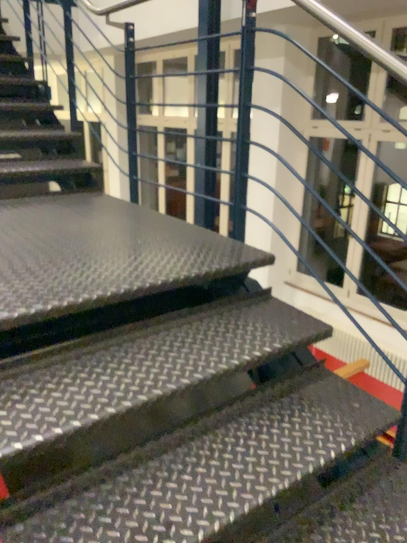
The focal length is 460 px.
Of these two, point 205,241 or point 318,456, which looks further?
point 205,241

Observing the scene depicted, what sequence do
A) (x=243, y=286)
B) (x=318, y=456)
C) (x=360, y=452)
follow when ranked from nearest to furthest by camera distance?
(x=318, y=456)
(x=360, y=452)
(x=243, y=286)

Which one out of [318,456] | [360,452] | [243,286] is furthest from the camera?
[243,286]

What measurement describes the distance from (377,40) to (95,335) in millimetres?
4137

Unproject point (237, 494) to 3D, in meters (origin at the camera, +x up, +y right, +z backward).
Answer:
(-0.54, 0.08, -1.08)

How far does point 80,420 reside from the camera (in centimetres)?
109

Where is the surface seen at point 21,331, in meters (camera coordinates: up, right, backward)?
(-0.21, -0.59, -1.50)

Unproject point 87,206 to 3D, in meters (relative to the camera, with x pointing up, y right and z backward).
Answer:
(0.33, -0.64, -2.53)

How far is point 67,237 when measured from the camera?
6.30ft

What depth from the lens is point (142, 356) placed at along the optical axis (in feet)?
4.44

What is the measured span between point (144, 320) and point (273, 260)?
57 centimetres

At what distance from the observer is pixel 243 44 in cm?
180

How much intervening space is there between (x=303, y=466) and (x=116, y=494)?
48cm

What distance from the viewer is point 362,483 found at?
53.1 inches

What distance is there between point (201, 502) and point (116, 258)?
0.88 meters

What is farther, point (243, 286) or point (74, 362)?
point (243, 286)

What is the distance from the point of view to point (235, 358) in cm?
138

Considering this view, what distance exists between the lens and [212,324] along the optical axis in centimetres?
158

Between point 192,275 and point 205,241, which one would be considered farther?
point 205,241

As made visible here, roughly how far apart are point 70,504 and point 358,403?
0.90 m

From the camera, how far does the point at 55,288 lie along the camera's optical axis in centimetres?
138

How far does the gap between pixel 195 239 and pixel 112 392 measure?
2.86 ft

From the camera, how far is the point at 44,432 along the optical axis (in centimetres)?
103
